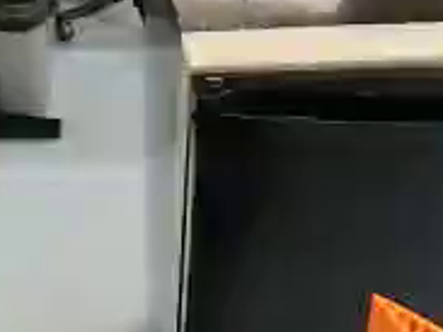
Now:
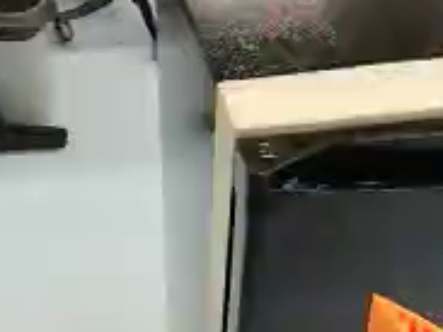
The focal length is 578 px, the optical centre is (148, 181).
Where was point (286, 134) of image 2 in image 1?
[236, 73]
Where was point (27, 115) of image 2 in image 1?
[25, 104]
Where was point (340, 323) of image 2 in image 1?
[284, 254]
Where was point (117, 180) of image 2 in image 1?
[107, 171]
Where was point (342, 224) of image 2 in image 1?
[282, 153]
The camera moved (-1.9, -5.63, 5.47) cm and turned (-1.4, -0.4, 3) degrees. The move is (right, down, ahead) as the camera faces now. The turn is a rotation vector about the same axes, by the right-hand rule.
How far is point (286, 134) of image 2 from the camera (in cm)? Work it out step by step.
Same point in image 1: (236, 73)
Lens distortion: small
Corrected for the turn = (236, 73) rotated by (1.4, 0.4, -3) degrees = (234, 54)
Parallax in y = 54 - 134 = -80 px
Pixels from centre = 54 - 181 = -127 px
Depth = (focal length × move down - pixels from centre × move ahead) / parallax = (578 × (-5.63) - (-127) × 5.47) / (-80) = (-3254.14 - (-694.69)) / (-80) = -2559.45 / (-80) = 32.0 cm
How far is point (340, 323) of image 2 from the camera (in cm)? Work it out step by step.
Same point in image 1: (284, 254)
Lens distortion: small
Corrected for the turn = (284, 254) rotated by (1.4, 0.4, -3) degrees = (291, 233)
Parallax in y = 233 - 323 = -90 px
Pixels from centre = 233 - 181 = 52 px
Depth = (focal length × move down - pixels from centre × move ahead) / parallax = (578 × (-5.63) - 52 × 5.47) / (-90) = (-3254.14 - 284.44) / (-90) = -3538.58 / (-90) = 39.3 cm
